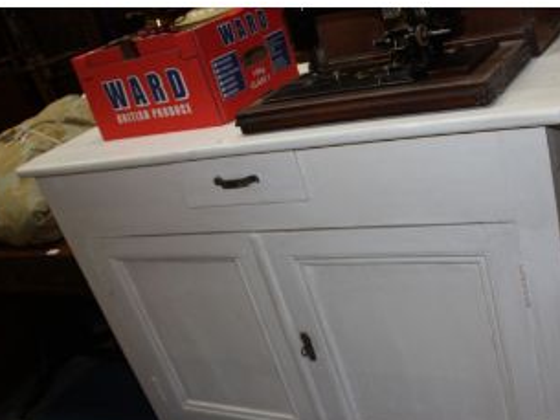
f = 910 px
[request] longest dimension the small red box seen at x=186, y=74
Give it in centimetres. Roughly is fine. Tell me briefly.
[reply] That's around 44 cm.
